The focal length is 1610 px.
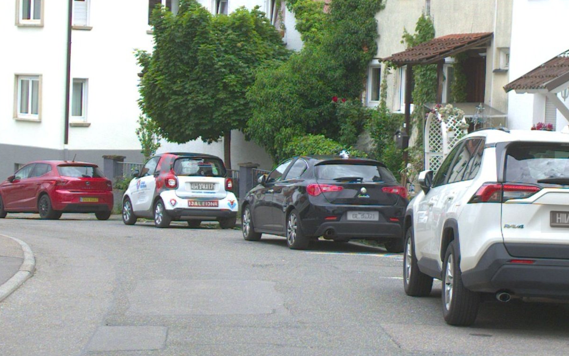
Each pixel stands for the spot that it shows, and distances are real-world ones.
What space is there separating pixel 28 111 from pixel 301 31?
12.7m

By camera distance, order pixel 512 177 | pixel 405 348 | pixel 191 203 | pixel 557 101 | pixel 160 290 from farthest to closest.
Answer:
1. pixel 191 203
2. pixel 557 101
3. pixel 160 290
4. pixel 512 177
5. pixel 405 348

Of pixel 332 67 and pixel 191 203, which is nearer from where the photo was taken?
pixel 191 203

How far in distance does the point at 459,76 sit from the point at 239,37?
7931 millimetres

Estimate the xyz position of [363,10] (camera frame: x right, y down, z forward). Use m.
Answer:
(1.73, -3.64, 35.21)

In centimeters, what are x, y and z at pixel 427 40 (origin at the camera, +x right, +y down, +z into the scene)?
(289, -275, 3251)

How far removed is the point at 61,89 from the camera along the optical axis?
1891 inches

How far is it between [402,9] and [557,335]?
21263 millimetres

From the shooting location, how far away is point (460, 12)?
31321mm

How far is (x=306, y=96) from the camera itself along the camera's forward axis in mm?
34797

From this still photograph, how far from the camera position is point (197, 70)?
37969mm

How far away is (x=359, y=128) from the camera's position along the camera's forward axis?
113ft

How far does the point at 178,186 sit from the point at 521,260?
20.3m

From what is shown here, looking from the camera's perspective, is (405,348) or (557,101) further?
(557,101)

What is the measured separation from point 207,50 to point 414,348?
86.6 feet

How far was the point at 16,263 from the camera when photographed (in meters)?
18.5

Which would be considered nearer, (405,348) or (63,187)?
(405,348)

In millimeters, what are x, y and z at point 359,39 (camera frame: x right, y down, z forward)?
(1614, -2959, 34830)

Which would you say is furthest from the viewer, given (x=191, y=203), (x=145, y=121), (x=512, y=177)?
(x=145, y=121)

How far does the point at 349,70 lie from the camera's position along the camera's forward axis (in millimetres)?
34862

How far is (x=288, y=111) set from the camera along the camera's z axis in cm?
3487

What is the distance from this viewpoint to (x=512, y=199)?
41.9ft

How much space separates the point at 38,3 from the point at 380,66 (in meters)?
17.4
